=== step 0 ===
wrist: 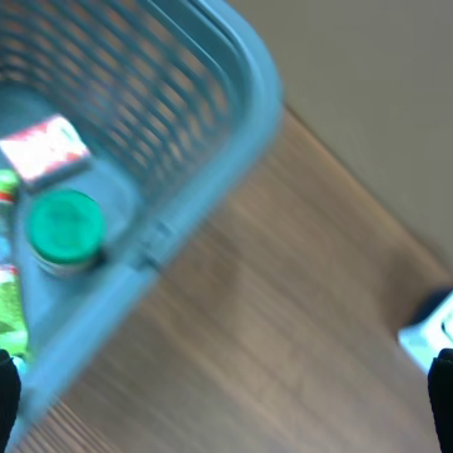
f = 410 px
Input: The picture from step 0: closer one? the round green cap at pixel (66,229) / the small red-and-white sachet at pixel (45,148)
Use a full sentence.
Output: Of the two, the round green cap at pixel (66,229) and the small red-and-white sachet at pixel (45,148), the one nearest the camera is the round green cap.
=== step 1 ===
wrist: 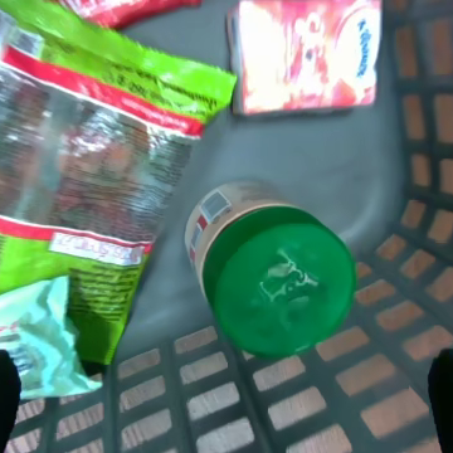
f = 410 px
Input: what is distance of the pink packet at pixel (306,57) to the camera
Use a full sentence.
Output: The z-distance from the camera to the pink packet at pixel (306,57) is 208 millimeters.
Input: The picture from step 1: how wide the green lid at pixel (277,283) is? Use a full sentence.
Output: The width of the green lid at pixel (277,283) is 63 millimeters.
